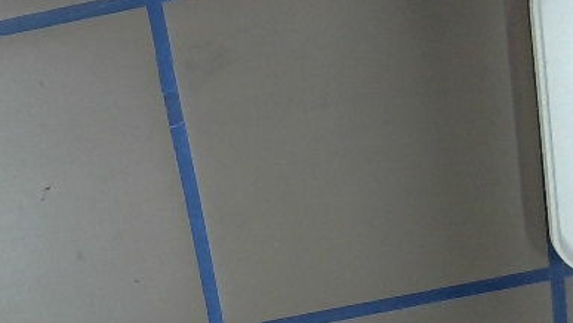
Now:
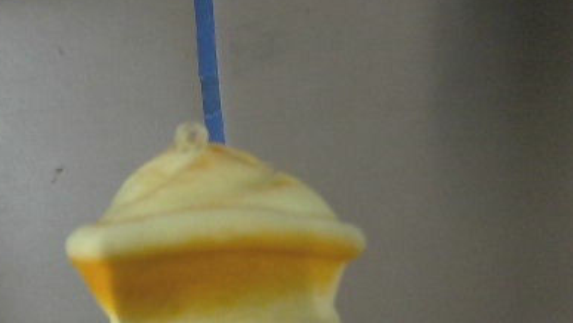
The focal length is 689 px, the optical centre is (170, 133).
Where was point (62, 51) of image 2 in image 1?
[43, 83]
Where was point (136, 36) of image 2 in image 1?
[105, 64]
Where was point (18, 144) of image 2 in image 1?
[9, 169]
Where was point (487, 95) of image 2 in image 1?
[402, 84]
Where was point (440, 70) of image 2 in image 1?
[361, 67]
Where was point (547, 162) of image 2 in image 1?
[459, 135]
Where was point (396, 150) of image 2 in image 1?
[334, 139]
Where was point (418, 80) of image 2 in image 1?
[344, 78]
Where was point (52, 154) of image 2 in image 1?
[40, 175]
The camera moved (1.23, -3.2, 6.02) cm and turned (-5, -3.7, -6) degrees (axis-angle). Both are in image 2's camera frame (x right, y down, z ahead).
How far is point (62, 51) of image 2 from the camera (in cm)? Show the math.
In image 1: (43, 83)
Lens distortion: small
Corrected for the turn = (43, 83) rotated by (5, 3.7, 6) degrees = (96, 12)
Parallax in y = 12 − 51 = -39 px
Pixels from centre = 12 − 133 = -121 px
Depth = (focal length × move down − pixels from centre × move ahead) / parallax = (689 × (-3.2) − (-121) × 6.02) / (-39) = (-2204.8 − (-728.42)) / (-39) = -1476.38 / (-39) = 37.9 cm
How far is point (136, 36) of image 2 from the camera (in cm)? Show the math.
In image 1: (105, 64)
Lens distortion: small
Corrected for the turn = (105, 64) rotated by (5, 3.7, 6) degrees = (160, -1)
Parallax in y = -1 − 36 = -37 px
Pixels from centre = -1 − 133 = -134 px
Depth = (focal length × move down − pixels from centre × move ahead) / parallax = (689 × (-3.2) − (-134) × 6.02) / (-37) = (-2204.8 − (-806.68)) / (-37) = -1398.12 / (-37) = 37.8 cm
